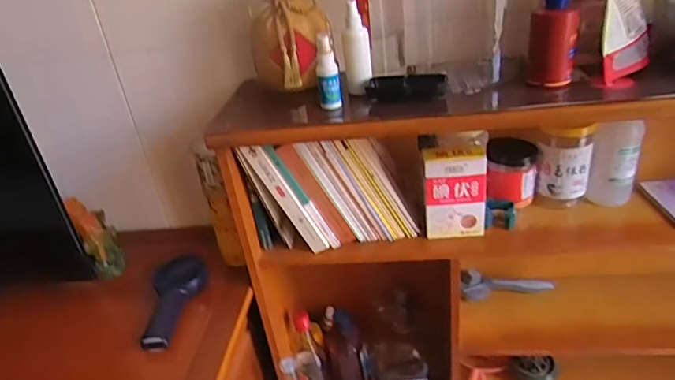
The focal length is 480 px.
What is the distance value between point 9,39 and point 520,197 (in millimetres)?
931

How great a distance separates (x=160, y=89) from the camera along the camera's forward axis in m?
0.901

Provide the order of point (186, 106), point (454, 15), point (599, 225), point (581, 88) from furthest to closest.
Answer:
point (186, 106) > point (599, 225) > point (454, 15) > point (581, 88)

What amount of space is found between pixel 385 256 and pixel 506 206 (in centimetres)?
22.8

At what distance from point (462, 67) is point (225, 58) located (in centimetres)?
41.6

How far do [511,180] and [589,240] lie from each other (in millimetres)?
189

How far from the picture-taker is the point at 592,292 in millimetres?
920

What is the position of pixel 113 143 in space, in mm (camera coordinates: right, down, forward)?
(-448, -92, 949)

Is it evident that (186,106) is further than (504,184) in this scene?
Yes

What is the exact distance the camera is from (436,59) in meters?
0.800

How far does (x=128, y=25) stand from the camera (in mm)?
841

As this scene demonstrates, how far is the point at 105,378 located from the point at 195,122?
1.566 feet

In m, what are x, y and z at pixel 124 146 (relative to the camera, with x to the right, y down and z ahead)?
(-0.425, -0.087, 0.951)

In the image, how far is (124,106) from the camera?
3.003 ft

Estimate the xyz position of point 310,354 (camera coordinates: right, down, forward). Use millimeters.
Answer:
(-58, 348, 1006)

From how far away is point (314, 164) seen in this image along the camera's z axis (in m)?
0.740

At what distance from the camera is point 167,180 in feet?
3.231

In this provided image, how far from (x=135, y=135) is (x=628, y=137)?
876mm

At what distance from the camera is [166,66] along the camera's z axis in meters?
0.879

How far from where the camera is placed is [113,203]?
1004 mm

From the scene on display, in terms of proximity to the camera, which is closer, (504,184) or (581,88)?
(581,88)

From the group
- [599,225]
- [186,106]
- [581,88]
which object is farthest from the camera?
[186,106]

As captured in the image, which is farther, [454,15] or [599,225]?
[599,225]
